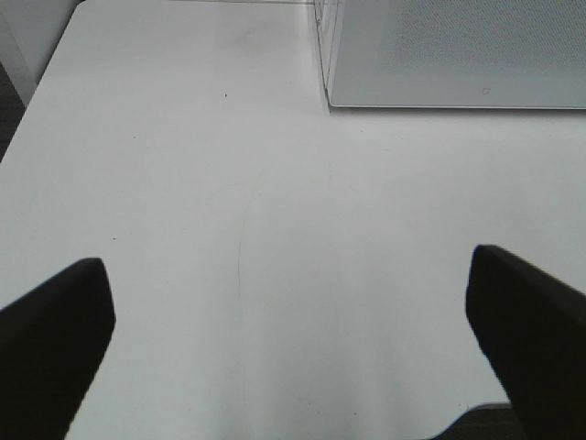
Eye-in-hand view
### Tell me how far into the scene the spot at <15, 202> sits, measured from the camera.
0.437 m

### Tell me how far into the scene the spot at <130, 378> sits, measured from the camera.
0.338 m

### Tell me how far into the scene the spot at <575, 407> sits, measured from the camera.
0.084 m

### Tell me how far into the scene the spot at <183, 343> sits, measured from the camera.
0.357 m

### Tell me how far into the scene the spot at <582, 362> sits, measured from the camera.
0.082 m

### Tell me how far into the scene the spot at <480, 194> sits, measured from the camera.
0.467 m

